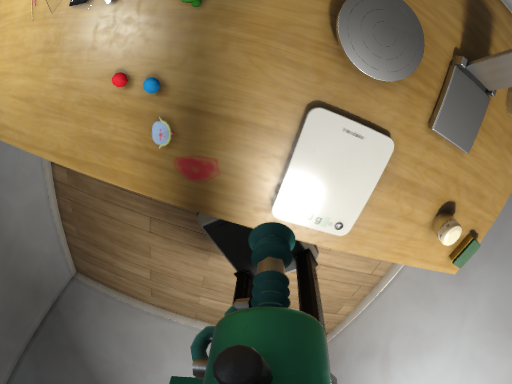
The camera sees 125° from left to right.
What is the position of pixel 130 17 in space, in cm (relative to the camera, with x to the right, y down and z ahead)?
(-22.1, -30.8, 29.0)

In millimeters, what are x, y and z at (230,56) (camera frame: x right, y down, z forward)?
(-40, -214, 326)

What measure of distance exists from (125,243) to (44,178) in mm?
843

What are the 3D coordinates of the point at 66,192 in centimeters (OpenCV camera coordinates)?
(-147.4, 0.4, 140.7)

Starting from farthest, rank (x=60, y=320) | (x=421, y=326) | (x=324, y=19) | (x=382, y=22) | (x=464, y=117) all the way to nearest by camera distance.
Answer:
(x=60, y=320) > (x=421, y=326) > (x=464, y=117) > (x=324, y=19) > (x=382, y=22)

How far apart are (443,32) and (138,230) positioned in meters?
1.80

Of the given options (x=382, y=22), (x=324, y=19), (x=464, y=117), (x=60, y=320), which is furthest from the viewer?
(x=60, y=320)

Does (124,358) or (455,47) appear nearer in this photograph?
(455,47)

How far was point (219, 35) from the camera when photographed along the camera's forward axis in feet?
1.02

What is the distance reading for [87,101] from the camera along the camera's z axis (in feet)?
1.20

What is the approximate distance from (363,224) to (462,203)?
28.3 cm

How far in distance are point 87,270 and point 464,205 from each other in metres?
2.75

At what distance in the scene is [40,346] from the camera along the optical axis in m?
1.08

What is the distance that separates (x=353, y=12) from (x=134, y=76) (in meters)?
0.37

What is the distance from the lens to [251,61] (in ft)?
1.08

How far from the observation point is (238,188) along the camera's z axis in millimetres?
438

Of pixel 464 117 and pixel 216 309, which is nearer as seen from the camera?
pixel 464 117

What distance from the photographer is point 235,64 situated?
13.09 inches

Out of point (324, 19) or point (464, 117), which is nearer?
point (324, 19)

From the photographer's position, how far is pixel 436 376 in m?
0.72

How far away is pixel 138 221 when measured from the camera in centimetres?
146.2

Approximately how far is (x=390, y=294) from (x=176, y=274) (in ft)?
5.41

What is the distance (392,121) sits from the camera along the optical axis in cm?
35.3
